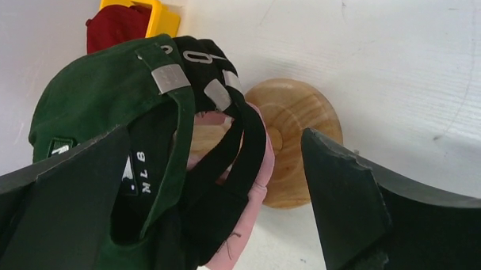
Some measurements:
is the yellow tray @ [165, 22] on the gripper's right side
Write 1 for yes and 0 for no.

0

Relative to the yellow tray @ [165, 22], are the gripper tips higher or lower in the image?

lower

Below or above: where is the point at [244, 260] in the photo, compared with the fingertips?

below

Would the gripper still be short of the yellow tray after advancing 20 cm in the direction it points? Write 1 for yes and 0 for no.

1

